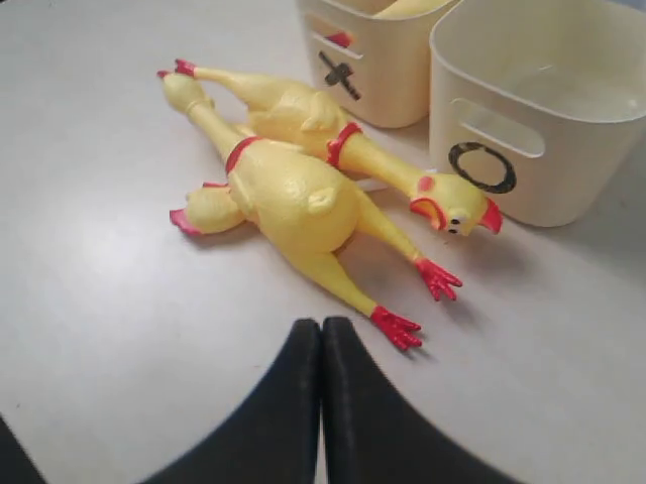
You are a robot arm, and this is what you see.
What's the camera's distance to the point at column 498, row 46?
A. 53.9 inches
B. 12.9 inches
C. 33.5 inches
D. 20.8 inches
D.
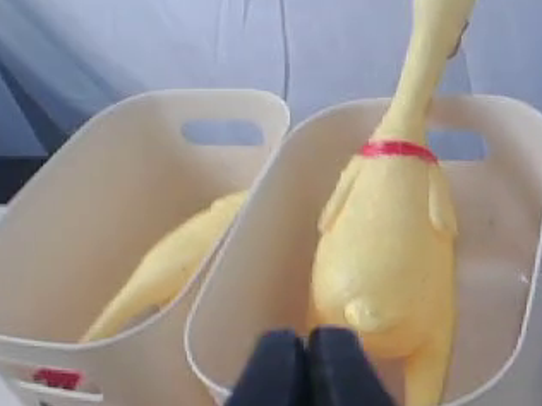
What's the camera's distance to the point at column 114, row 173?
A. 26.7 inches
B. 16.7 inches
A.
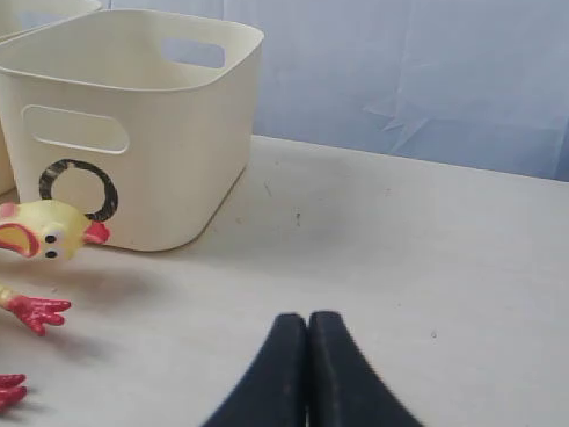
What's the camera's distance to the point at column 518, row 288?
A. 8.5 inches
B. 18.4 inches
B.
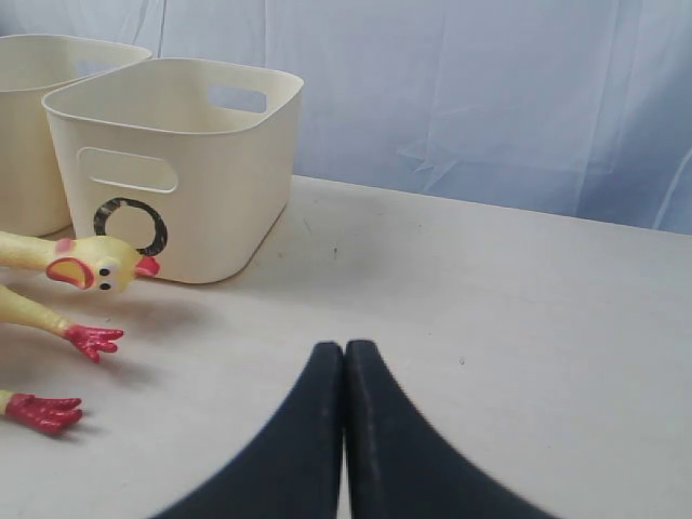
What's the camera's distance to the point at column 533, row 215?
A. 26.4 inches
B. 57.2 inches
A.
